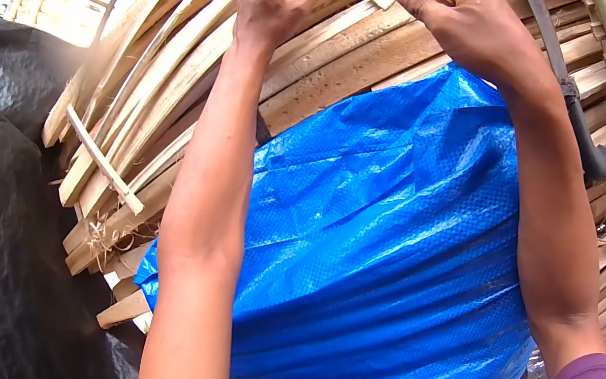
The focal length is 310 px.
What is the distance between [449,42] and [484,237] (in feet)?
0.554

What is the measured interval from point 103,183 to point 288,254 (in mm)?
388

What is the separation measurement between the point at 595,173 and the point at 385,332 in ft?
1.040

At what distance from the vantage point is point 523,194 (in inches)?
7.75

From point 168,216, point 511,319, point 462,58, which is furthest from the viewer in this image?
point 511,319

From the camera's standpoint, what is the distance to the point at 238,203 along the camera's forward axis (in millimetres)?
269

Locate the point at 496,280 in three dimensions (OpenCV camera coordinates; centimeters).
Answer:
(18.7, 8.8, 25.2)

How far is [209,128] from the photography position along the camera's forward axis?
0.270 metres

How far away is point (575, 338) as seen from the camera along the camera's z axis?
0.538 feet

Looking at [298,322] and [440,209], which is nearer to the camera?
[440,209]

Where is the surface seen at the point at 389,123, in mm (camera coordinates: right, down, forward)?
(94, -75, 332)

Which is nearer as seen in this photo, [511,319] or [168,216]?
[168,216]

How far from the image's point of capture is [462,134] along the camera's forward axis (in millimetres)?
249

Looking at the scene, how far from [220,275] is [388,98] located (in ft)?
0.799

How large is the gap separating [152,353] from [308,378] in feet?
0.811

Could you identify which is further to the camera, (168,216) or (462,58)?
(168,216)

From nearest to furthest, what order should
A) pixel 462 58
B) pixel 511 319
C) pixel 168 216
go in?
pixel 462 58
pixel 168 216
pixel 511 319

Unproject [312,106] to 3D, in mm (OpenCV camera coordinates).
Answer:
(10, -104, 382)

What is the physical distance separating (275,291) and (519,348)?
293 mm

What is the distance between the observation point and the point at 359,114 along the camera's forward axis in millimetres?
346

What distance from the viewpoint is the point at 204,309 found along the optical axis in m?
0.200

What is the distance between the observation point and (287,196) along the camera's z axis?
0.367 m

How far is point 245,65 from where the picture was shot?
0.295m
